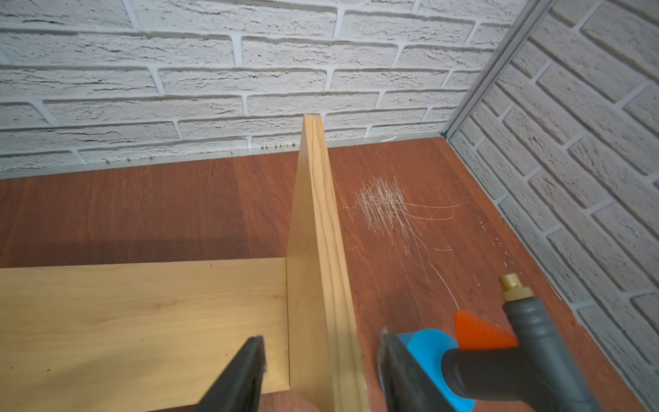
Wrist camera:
camera depth of the table at pixel (142, 214): 41.2 centimetres.
foreground pick, the surface at (407, 169) vs the surface at (213, 32): The surface at (213, 32).
the surface at (90, 104) z distance from camera: 38.7 centimetres.
shallower of the surface at (240, 67) and the surface at (133, 41): The surface at (133, 41).
distance the surface at (215, 240) to the table at pixel (142, 214): 13.7 centimetres.
point-to-point distance the surface at (597, 249)–the surface at (407, 169): 39.0 centimetres.
